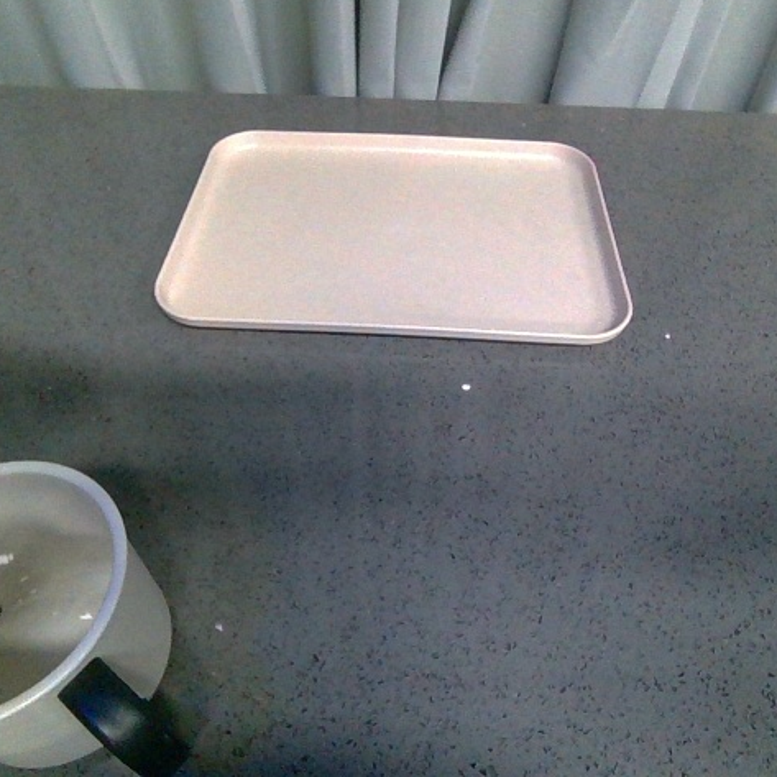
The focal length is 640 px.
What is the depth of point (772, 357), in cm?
40.9
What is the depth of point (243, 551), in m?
0.32
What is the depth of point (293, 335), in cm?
41.2
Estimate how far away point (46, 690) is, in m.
0.20
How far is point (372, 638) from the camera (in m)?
0.29
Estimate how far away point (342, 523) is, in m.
0.33
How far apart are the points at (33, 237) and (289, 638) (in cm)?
36.1
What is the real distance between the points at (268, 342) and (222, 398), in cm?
4.9
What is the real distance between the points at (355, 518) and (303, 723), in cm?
9.7
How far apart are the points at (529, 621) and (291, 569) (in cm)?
11.7
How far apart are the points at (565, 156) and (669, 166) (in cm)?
8.8
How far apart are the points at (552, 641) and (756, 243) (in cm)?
35.5
